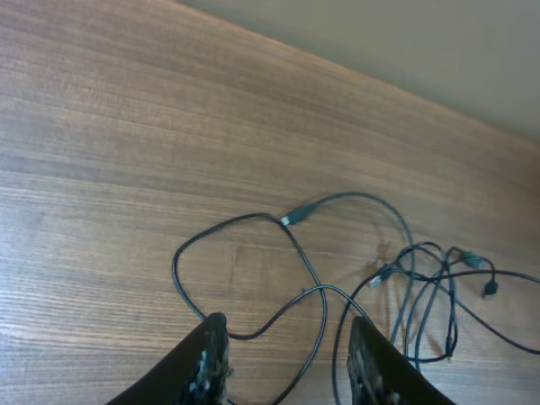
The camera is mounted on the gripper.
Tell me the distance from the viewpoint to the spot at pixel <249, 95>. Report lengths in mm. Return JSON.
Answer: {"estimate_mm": 427}
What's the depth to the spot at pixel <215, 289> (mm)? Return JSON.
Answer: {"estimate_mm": 334}
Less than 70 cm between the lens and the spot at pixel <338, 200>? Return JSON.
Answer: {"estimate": true}
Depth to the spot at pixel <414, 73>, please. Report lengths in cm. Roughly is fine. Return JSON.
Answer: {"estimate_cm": 53}
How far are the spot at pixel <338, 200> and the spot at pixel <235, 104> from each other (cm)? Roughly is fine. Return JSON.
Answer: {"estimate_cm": 16}
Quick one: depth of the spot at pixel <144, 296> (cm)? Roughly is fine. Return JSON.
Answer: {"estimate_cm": 31}
